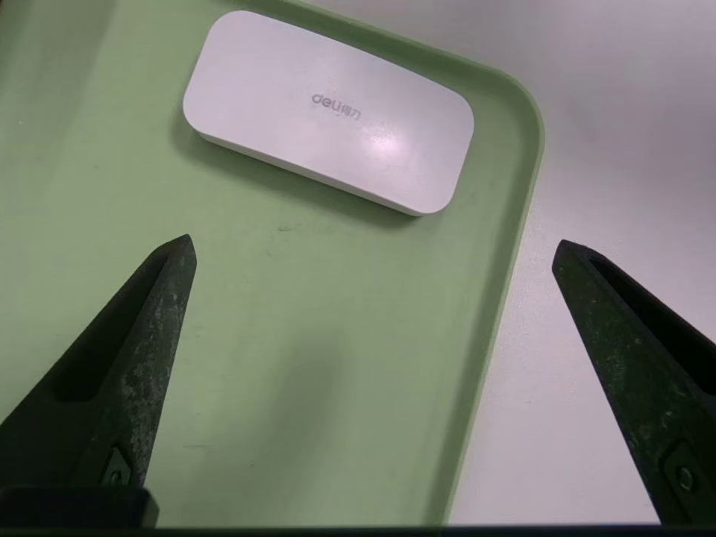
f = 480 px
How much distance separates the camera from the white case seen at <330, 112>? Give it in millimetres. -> 214 millimetres
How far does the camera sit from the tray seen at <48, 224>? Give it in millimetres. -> 224 millimetres
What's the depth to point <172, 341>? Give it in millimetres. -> 103 millimetres
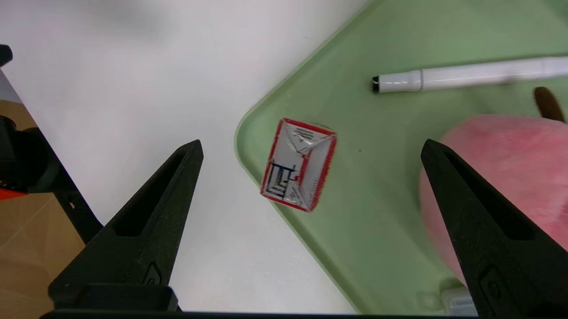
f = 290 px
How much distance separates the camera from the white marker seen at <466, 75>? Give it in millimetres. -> 216 millimetres
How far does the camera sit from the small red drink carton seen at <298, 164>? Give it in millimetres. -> 163 millimetres
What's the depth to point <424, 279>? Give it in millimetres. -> 230 millimetres
